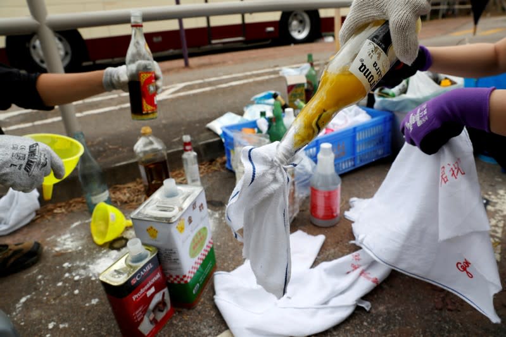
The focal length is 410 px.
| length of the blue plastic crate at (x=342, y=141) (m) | 0.57 |
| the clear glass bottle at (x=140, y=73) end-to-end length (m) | 0.28 |
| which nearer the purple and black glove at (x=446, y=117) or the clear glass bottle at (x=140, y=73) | purple and black glove |
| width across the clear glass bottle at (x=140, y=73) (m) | 0.07 |
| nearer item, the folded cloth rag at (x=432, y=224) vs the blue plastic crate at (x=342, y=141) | folded cloth rag |
